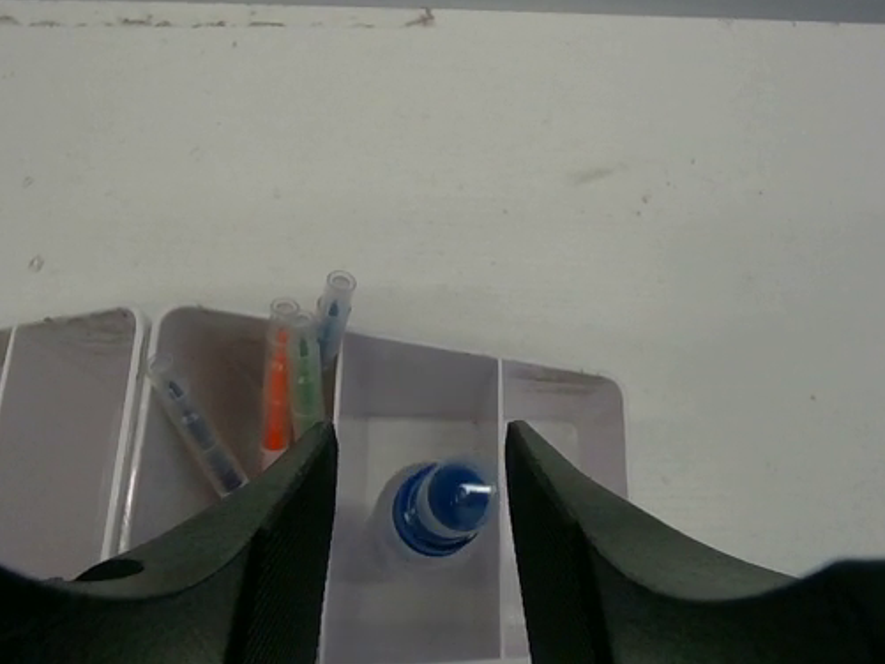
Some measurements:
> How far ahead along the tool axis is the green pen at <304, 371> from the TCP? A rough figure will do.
About 4 centimeters
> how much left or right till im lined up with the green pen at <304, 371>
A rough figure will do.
Left by 3 centimeters
